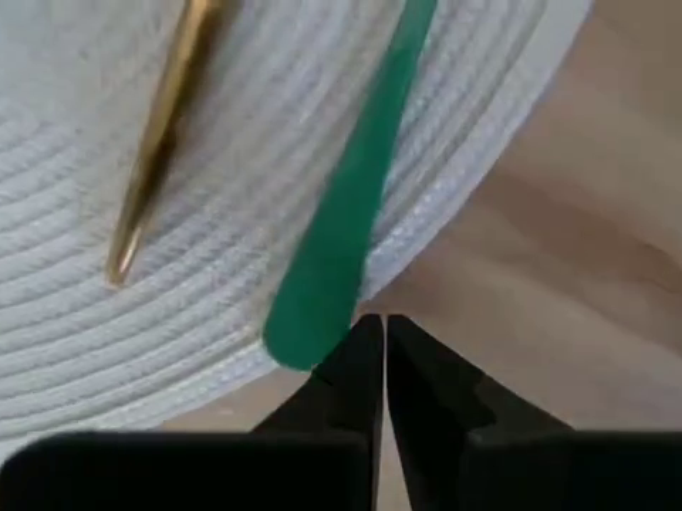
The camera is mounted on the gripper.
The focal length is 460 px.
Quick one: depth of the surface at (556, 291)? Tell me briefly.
Maybe 12.0 cm.
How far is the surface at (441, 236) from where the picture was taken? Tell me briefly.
Around 11.6 cm.
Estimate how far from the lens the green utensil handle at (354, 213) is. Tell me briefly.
Maybe 11.0 cm.
